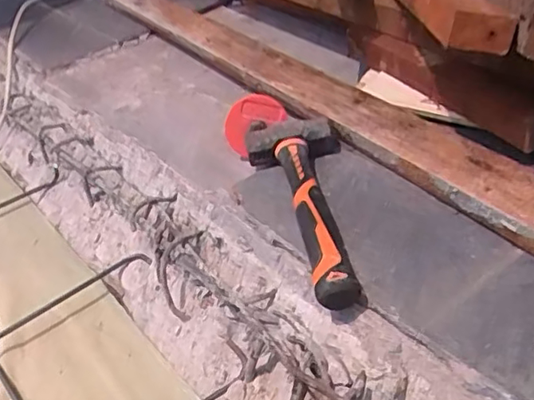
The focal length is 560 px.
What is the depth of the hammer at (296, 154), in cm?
61.6
